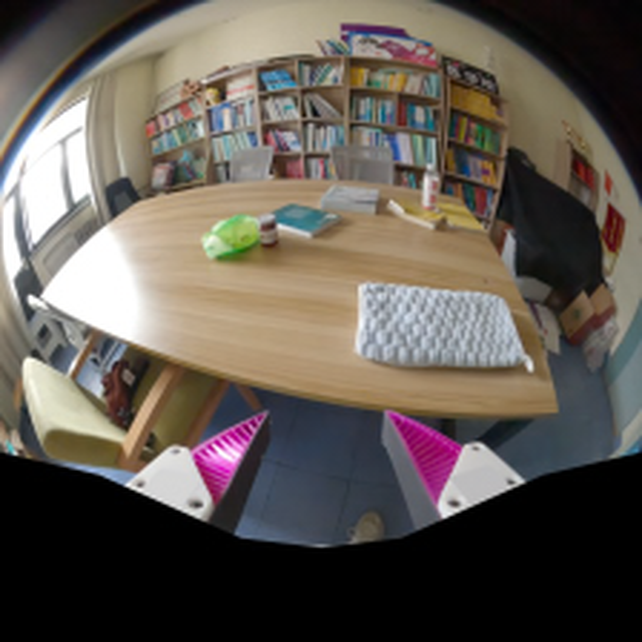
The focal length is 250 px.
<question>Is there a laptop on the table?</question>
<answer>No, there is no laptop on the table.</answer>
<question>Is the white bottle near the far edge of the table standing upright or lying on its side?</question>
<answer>Standing upright</answer>
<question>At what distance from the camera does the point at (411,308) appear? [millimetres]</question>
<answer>458</answer>
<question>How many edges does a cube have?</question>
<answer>12 edges</answer>
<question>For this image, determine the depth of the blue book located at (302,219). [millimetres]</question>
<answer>800</answer>
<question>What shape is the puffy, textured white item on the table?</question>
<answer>It is roughly rectangular.</answer>
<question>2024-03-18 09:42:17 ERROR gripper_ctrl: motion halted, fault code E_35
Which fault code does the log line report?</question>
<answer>E_35</answer>
